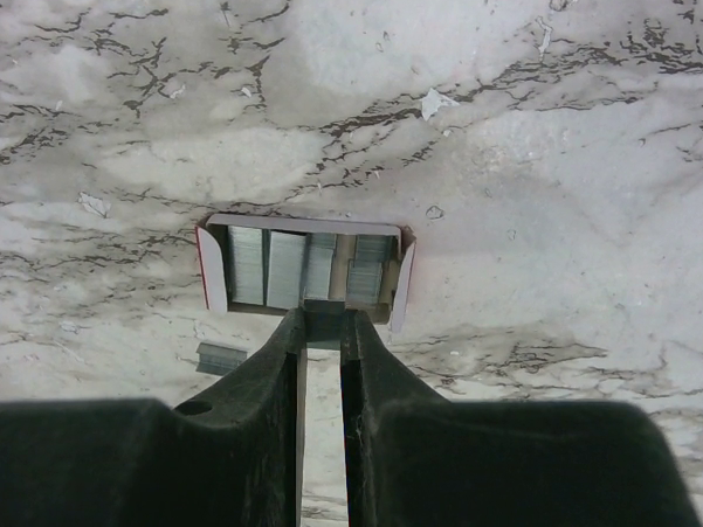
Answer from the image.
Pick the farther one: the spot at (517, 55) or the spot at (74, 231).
The spot at (74, 231).

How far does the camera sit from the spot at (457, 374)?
Around 20.4 cm.

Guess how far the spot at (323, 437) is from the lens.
Around 23.6 cm.

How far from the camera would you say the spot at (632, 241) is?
Around 16.0 cm.

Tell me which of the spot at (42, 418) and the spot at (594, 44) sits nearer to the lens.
The spot at (42, 418).

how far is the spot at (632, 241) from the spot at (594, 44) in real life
Around 7.0 cm.

